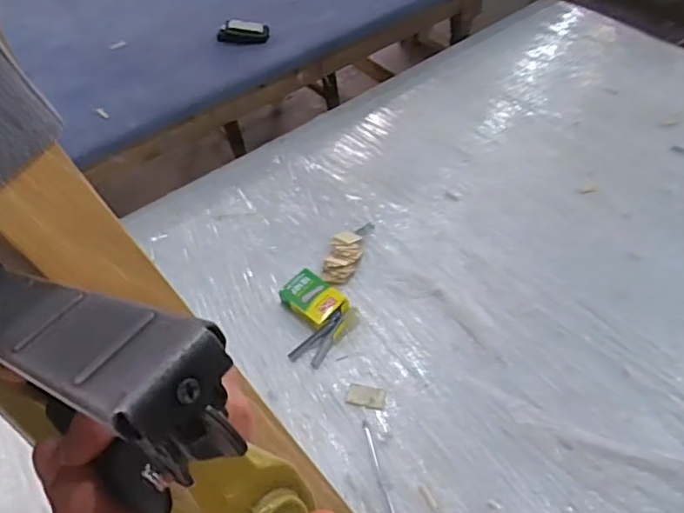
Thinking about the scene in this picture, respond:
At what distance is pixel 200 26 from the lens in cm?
149.7

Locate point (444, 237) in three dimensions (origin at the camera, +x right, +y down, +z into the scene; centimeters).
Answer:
(20.8, -3.8, 113.7)

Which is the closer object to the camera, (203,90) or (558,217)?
(558,217)

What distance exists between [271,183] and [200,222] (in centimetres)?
18.2

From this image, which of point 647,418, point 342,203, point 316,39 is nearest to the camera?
point 647,418

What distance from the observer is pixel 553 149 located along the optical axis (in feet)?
4.124

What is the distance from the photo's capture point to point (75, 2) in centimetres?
157.9

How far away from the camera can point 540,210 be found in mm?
1115

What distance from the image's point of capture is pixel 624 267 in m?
1.032

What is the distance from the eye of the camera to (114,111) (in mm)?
1251

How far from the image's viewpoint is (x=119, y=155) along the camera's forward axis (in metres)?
1.251

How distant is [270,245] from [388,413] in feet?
1.416

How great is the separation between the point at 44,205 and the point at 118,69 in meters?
1.254

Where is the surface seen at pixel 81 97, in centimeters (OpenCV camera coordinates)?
(-59.7, -36.4, 128.0)

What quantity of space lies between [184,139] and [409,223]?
1.964 ft

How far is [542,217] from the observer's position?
110.5cm

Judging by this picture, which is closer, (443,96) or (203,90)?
(203,90)

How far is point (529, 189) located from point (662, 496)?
603 millimetres

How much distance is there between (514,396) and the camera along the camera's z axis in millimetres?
899

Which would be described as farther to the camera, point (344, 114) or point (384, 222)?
point (344, 114)

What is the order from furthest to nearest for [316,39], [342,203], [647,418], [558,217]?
[316,39] → [342,203] → [558,217] → [647,418]

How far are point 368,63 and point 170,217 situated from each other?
49.42 inches

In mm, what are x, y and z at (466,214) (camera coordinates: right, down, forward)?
(256, -87, 1152)
